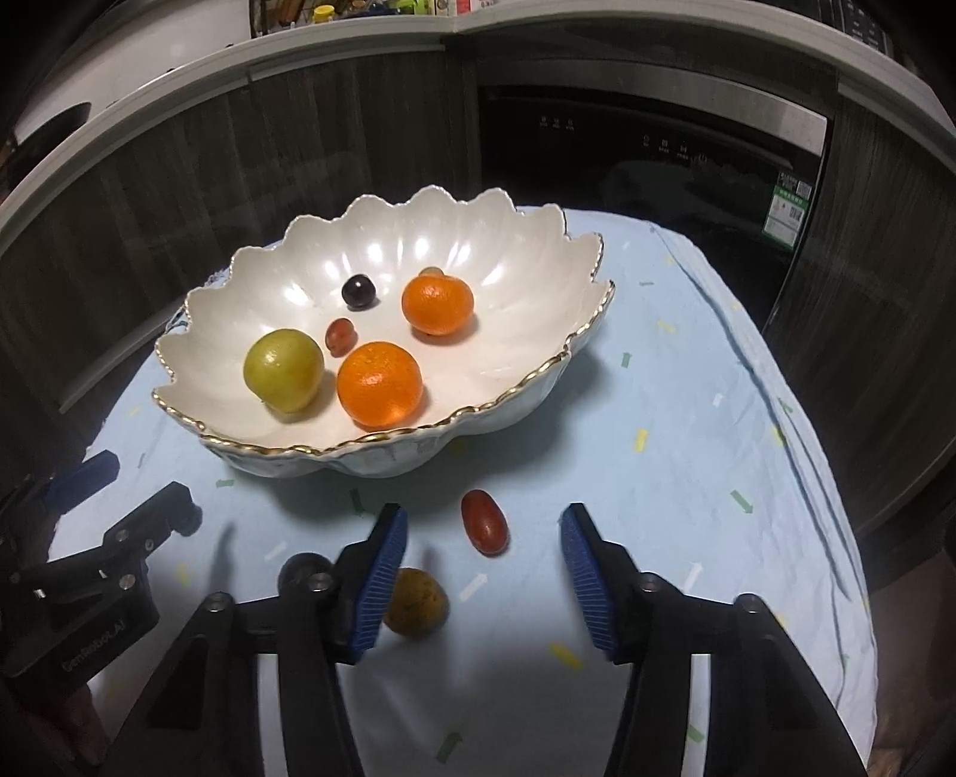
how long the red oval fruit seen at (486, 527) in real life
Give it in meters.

Approximately 0.030 m

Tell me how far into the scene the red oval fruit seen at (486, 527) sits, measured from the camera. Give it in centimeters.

Approximately 14.4 cm

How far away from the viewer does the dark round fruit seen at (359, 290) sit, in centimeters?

Approximately 25.3 cm

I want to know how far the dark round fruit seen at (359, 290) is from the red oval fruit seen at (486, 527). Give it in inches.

Approximately 7.8 in

